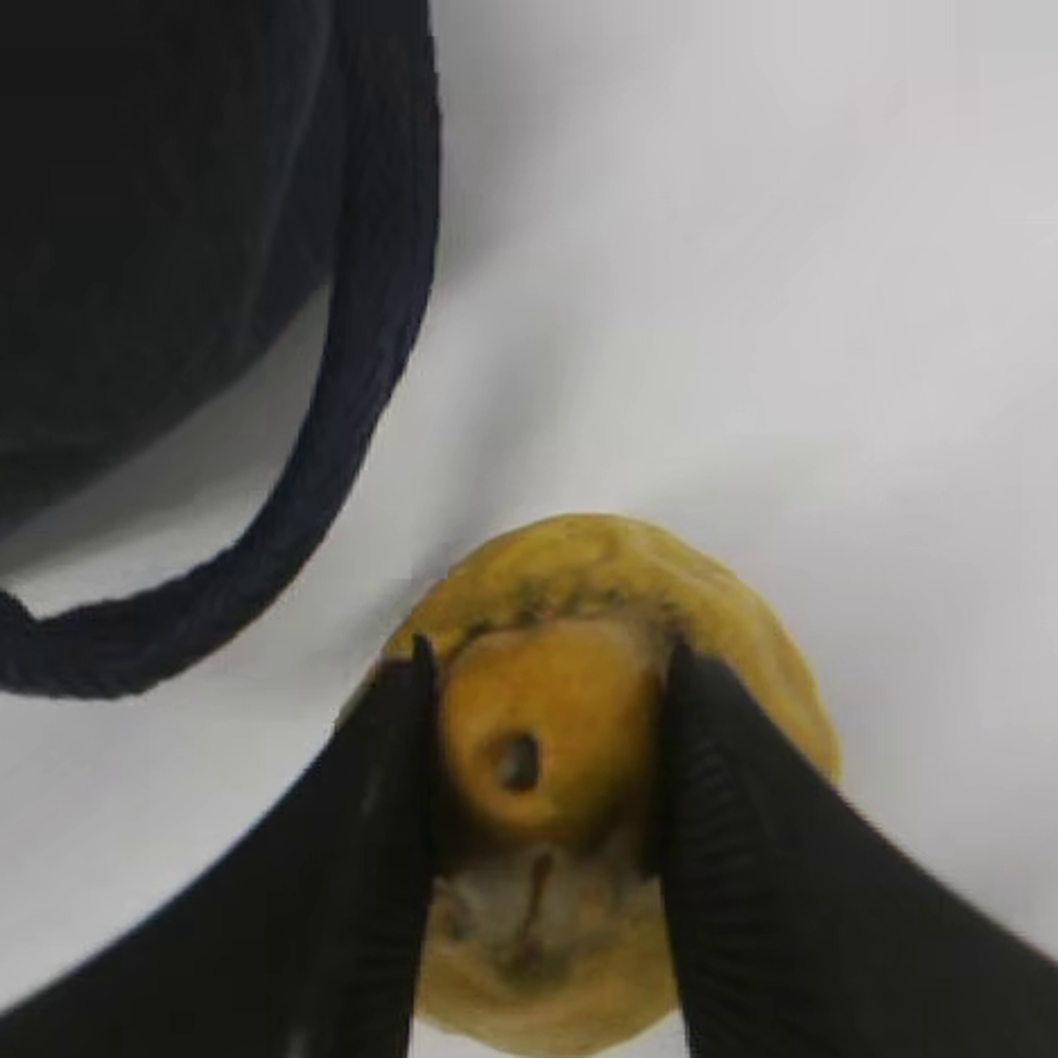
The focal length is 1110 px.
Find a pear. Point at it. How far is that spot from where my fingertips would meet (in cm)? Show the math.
Where the fingertips would meet: pixel (551, 733), depth ≈ 12.1 cm
Pear: pixel (579, 907), depth ≈ 10.7 cm
Ahead = object depth - fingertip depth = 10.7 - 12.1 = -1.4 cm
Right of the fingertips ≈ 0.3 cm
Down from the fingertips ≈ 1.4 cm
Distance = √(ahead² + right² + down²) = √((-1.4)² + 0.3² + 1.4²) = 2.0 cm
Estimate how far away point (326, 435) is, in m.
0.150
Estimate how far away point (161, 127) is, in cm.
15.6
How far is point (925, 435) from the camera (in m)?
0.275
